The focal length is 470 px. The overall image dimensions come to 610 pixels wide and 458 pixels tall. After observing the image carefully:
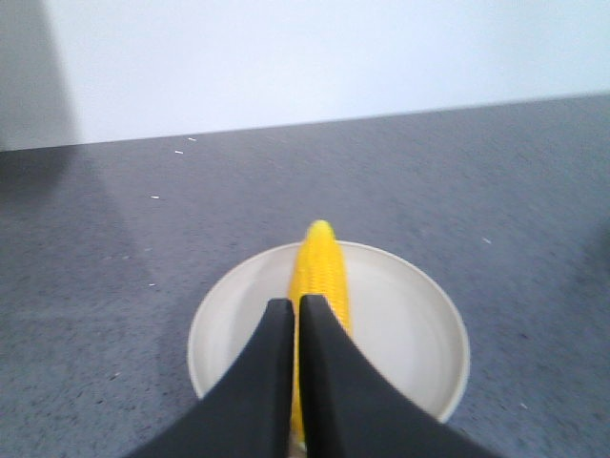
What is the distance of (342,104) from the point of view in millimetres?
667

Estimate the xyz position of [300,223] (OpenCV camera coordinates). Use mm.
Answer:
(7, 14, 477)

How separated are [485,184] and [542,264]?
0.426 ft

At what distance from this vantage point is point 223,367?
0.329m

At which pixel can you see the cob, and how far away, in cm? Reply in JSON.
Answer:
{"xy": [320, 267], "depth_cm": 35.4}

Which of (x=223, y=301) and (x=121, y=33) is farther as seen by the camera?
(x=121, y=33)

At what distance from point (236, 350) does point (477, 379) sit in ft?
0.549

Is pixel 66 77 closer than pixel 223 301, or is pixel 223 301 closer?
pixel 223 301

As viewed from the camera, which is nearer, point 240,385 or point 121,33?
point 240,385

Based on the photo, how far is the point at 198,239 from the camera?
0.469 metres

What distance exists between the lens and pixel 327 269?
35.3 centimetres

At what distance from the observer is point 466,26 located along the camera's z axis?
617 millimetres

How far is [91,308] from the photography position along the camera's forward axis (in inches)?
15.75

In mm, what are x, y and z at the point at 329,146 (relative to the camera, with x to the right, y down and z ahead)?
(44, -79, 590)

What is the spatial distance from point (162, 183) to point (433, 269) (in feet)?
1.045

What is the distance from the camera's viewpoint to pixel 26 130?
0.643 m

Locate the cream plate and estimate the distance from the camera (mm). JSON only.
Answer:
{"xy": [409, 329], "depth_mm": 351}

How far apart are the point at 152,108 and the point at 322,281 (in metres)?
0.419

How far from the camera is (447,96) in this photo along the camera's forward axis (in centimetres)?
67.3
